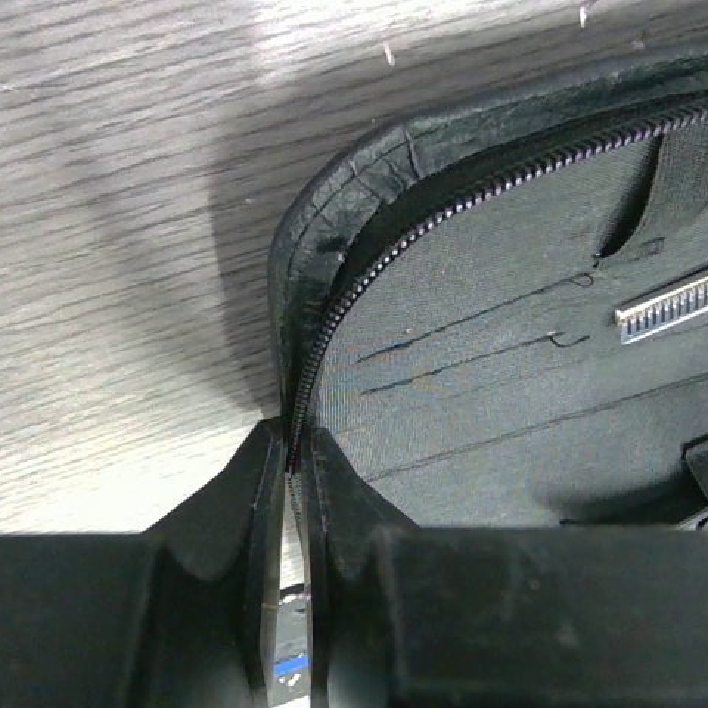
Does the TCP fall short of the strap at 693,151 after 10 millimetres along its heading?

Yes.

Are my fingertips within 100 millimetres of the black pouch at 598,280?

Yes.

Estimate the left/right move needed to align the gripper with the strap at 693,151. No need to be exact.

80 millimetres right.

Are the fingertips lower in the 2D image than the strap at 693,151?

Yes.

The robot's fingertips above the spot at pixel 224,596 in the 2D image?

Yes.

